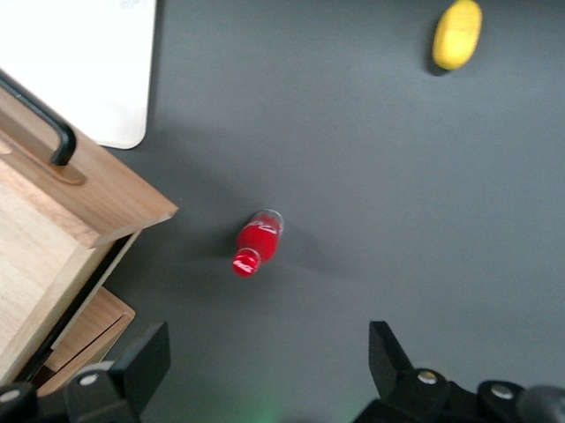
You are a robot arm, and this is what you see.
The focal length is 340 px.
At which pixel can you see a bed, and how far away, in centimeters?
I'd need a view that shows the bed, and this one doesn't.

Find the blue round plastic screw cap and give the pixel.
I can't spot any blue round plastic screw cap.

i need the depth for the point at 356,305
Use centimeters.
roughly 57.9 cm

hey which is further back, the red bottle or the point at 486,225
the point at 486,225

